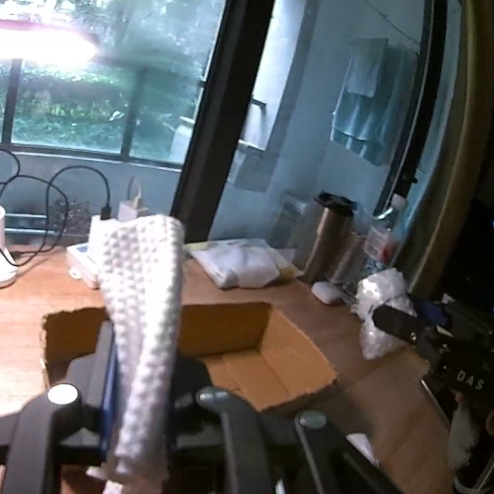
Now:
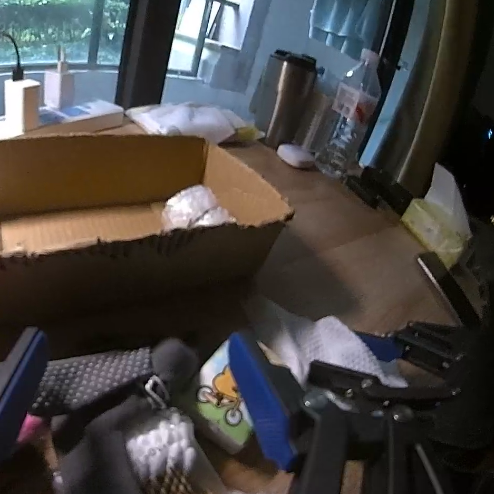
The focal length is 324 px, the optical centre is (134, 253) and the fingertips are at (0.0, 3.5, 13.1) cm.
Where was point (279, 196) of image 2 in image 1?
[327, 362]
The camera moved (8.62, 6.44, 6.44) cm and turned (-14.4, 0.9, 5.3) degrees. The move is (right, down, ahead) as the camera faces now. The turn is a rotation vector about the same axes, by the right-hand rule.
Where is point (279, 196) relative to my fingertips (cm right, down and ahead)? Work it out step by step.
Same point in image 1: (327, 362)
Lens distortion: too large to triangulate
Depth by eye ≈ 22.5 cm
Right of the camera ≈ 11.0 cm
Down from the camera ≈ -4.3 cm
From the fingertips = (right, down, depth) − fingertips = (11.0, -4.3, 22.5) − (0.0, 3.5, 13.1) = (11.0, -7.8, 9.4) cm
Is that point where the fingertips would close? no
